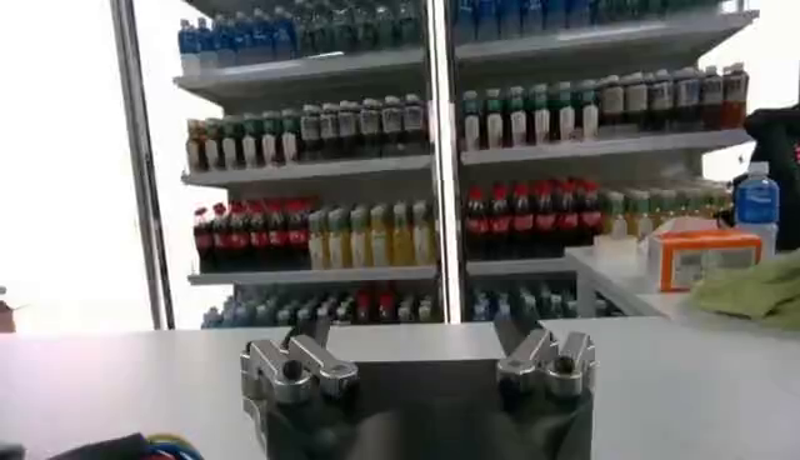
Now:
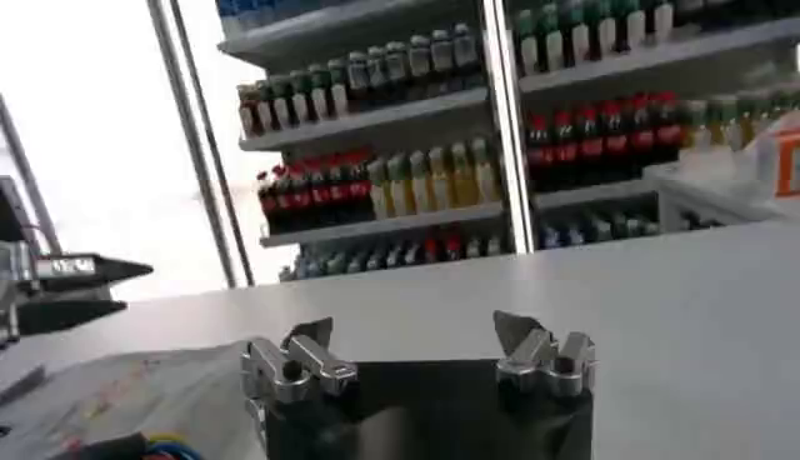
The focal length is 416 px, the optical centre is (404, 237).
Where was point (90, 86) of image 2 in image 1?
[34, 97]
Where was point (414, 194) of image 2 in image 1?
[352, 248]
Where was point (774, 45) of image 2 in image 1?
[683, 151]
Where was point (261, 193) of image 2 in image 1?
[197, 229]
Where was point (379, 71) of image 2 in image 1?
[330, 126]
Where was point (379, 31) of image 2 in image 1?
[336, 89]
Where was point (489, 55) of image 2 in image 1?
[433, 126]
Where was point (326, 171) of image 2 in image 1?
[267, 215]
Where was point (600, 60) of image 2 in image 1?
[534, 145]
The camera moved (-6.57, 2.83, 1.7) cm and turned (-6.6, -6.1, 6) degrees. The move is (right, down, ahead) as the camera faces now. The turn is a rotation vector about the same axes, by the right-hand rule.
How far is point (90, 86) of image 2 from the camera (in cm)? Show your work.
Same point in image 1: (34, 97)
Lens distortion: small
Without the rotation = (34, 97) rotated by (6.6, 6.1, -6) degrees = (81, 92)
Shift in x = 81 − 90 = -9 px, too small to triangulate
Estimated depth ≈ 229.8 cm
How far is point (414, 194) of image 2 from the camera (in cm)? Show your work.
Same point in image 1: (352, 248)
Lens distortion: small
Without the rotation = (352, 248) rotated by (6.6, 6.1, -6) degrees = (395, 203)
Shift in x = 395 − 414 = -19 px
Pixels from centre = 395 − 404 = -9 px
Depth = (focal length × move right − pixels from centre × move ahead) / shift = (416 × (-6.57) − (-9) × 1.7) / (-19) = (-2733.12 − (-15.3)) / (-19) = -2717.82 / (-19) = 143.0 cm
